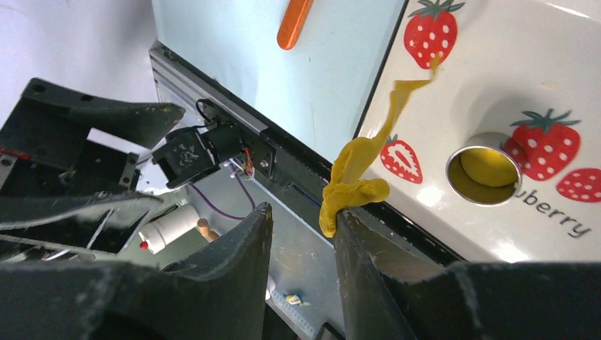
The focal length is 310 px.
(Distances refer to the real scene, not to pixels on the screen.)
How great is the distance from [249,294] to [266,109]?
43.2cm

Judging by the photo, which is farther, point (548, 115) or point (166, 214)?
point (166, 214)

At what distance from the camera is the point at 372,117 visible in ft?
1.144

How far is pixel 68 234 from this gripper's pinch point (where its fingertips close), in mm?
186

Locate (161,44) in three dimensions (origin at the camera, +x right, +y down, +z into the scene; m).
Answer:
(-0.307, -0.276, 0.659)

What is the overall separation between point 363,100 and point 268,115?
187 millimetres

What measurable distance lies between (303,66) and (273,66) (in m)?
0.060

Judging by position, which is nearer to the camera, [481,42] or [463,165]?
[481,42]

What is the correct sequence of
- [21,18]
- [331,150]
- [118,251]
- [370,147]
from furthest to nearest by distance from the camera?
[21,18] → [331,150] → [118,251] → [370,147]

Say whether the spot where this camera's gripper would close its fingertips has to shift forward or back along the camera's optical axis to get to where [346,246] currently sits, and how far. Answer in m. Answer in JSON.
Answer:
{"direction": "back", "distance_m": 0.050}

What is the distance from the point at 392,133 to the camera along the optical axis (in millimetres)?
349

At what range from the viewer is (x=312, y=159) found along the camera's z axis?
0.487 m

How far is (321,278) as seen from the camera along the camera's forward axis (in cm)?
61.0

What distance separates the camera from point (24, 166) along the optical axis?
230 millimetres

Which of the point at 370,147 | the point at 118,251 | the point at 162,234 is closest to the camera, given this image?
the point at 370,147

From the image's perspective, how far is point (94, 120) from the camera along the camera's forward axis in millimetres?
254

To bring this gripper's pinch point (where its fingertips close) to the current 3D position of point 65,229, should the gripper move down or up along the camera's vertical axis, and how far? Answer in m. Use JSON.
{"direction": "down", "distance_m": 0.025}

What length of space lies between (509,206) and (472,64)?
14.3 centimetres

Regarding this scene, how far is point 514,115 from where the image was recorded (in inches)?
10.20

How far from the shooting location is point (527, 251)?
0.304m

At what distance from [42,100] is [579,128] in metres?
0.419

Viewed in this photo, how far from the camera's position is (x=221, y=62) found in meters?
0.516

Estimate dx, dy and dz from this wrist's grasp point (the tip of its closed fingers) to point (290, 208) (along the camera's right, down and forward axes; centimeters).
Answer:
(-2.2, 5.1, 41.3)

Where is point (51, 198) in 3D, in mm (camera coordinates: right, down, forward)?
(-169, 18, 203)

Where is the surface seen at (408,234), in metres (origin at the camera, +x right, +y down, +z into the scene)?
(0.142, 0.084, 0.409)

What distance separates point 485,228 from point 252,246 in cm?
31.6
